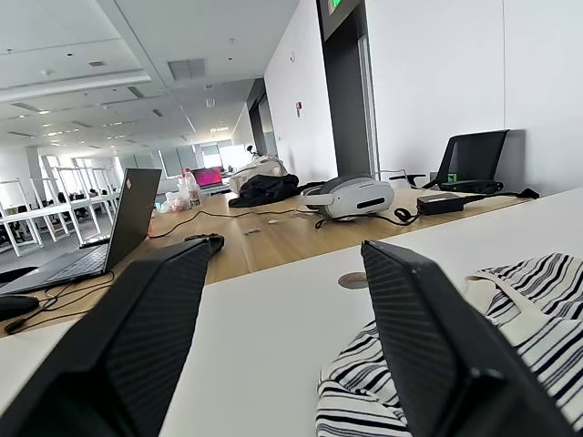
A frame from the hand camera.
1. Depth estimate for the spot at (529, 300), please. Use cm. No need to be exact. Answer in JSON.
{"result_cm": 28}
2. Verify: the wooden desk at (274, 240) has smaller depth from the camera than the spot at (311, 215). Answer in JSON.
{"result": true}
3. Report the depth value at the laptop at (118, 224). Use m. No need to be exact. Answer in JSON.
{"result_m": 0.67}
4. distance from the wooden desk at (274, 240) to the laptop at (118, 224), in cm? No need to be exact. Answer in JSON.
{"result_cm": 38}
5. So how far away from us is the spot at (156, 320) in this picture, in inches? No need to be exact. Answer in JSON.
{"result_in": 3}
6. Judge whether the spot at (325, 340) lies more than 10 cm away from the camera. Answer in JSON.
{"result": true}
